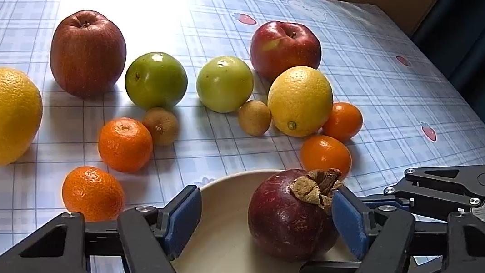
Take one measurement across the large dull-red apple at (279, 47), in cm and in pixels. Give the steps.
True size ≈ 6.6 cm
Endpoints: (250, 56), (316, 38)
Apparent size = √((316 − 250)² + (56 − 38)²) = 68 px
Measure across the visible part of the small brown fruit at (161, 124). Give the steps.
True size ≈ 2.8 cm
Endpoints: (153, 108), (171, 143)
Apparent size = √((171 − 153)² + (143 − 108)²) = 39 px
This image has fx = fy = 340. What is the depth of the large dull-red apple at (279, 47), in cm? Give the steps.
Depth = focal length × true size / apparent size = 340 × 6.6 / 68 = 33.0 cm
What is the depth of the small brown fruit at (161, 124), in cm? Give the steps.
Depth = focal length × true size / apparent size = 340 × 2.8 / 39 = 24.4 cm
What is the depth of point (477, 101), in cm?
59.4
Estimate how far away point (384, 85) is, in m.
0.446
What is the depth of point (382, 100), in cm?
41.9
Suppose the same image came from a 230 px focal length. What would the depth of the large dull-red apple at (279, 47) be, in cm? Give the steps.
Depth = focal length × true size / apparent size = 230 × 6.6 / 68 = 22.3 cm
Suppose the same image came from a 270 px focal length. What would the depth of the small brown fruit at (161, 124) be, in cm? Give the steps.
Depth = focal length × true size / apparent size = 270 × 2.8 / 39 = 19.4 cm
